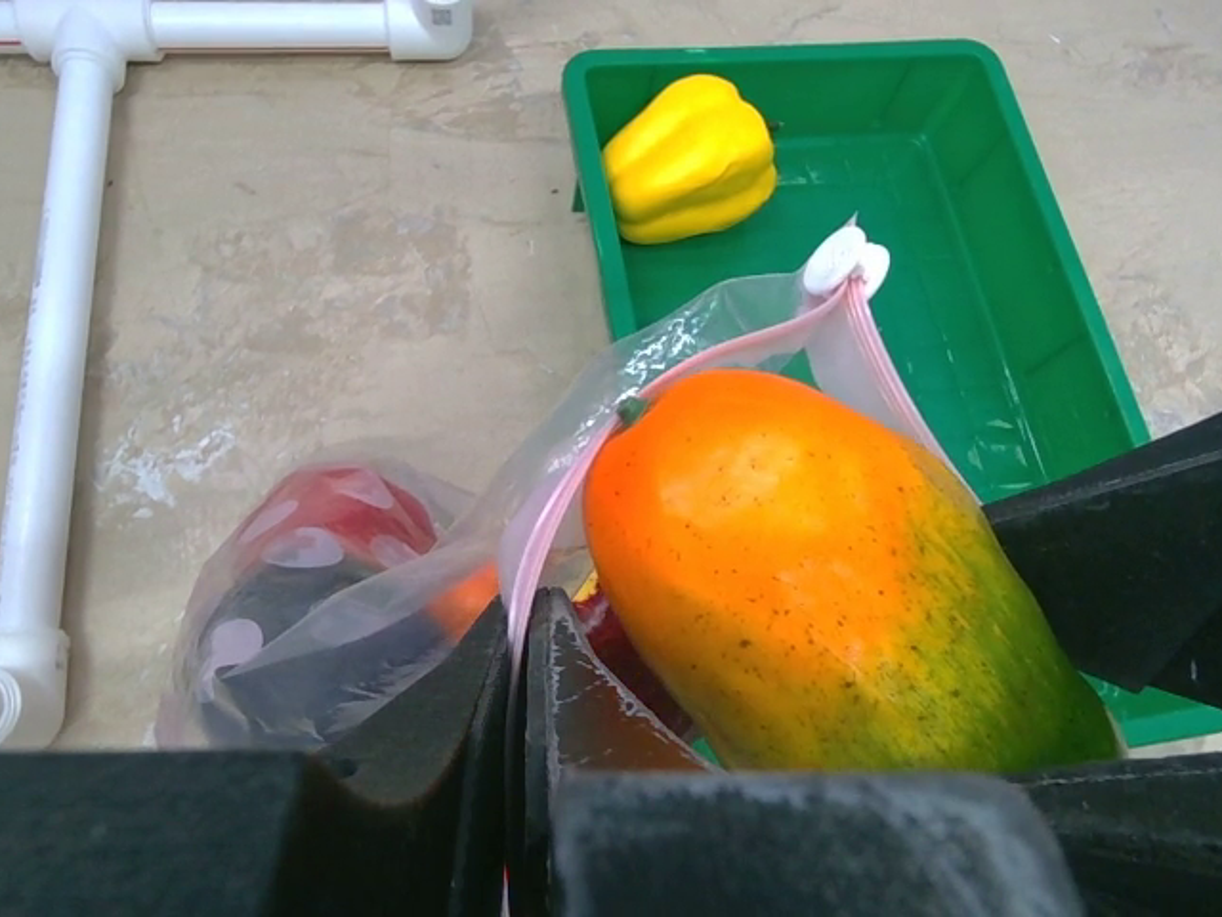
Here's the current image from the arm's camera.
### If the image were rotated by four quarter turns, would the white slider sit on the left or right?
Right.

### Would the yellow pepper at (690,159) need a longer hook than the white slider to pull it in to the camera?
Yes.

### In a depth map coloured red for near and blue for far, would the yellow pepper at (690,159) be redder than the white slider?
No.

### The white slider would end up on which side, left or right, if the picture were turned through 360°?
Right.

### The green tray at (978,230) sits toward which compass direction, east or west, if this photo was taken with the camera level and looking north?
East.

